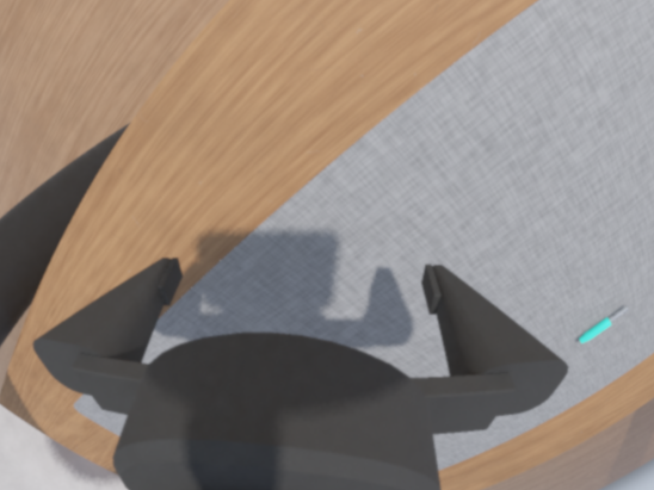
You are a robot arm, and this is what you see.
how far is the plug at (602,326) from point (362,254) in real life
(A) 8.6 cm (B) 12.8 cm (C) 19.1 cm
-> C
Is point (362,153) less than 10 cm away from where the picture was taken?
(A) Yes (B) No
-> B
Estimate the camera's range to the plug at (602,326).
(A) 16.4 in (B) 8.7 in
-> B
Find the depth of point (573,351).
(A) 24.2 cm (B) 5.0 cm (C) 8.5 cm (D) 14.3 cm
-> A
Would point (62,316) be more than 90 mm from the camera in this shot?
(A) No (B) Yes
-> B
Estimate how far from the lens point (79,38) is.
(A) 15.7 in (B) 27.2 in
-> B
